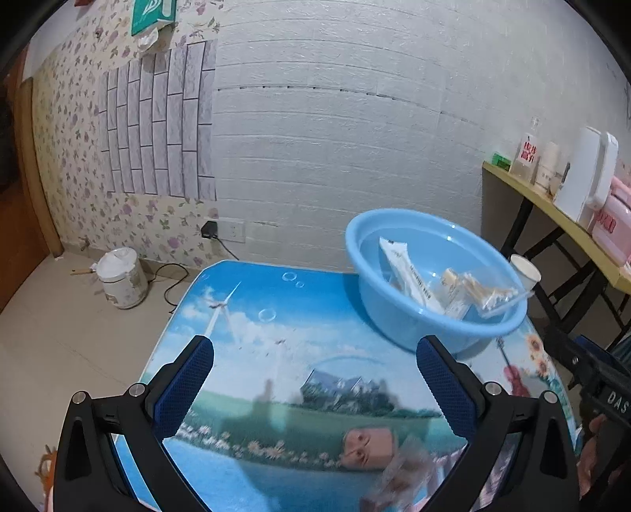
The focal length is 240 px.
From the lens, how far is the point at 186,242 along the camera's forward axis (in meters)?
0.956

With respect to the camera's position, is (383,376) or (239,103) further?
(239,103)

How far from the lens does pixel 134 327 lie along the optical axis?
826mm

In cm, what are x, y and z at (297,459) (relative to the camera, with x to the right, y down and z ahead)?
(-1.5, 16.6, 16.1)

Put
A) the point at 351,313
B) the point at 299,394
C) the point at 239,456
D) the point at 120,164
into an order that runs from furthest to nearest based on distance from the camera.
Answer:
1. the point at 120,164
2. the point at 351,313
3. the point at 299,394
4. the point at 239,456

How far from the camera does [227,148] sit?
696 mm

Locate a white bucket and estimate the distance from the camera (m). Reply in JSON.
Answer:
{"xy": [122, 279], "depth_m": 0.795}

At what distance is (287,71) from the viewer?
0.531 metres

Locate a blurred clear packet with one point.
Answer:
(398, 473)

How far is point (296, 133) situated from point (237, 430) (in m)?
0.729

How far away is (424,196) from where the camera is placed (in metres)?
0.719

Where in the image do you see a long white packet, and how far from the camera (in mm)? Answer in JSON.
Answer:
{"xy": [406, 271], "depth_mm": 305}

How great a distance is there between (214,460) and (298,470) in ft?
0.240

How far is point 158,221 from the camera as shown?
35.62 inches

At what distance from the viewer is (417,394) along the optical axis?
21.9 centimetres

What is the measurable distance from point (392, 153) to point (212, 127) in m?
0.584

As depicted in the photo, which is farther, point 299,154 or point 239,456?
point 299,154

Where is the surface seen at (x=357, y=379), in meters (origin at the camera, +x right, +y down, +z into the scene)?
(0.045, 0.119, 0.235)

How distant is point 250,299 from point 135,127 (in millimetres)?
921

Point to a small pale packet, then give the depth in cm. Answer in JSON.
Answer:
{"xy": [454, 287], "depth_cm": 31.4}

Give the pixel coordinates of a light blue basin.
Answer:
(402,319)

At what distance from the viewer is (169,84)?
54.4cm
